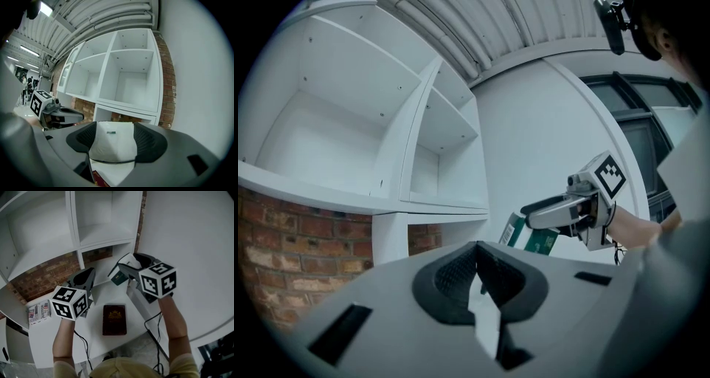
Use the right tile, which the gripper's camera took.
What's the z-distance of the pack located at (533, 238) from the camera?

151 mm

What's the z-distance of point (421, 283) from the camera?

44 mm

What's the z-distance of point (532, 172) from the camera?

654 mm

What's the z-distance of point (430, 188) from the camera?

482 mm

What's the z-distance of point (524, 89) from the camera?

792 mm

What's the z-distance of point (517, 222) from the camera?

164 mm

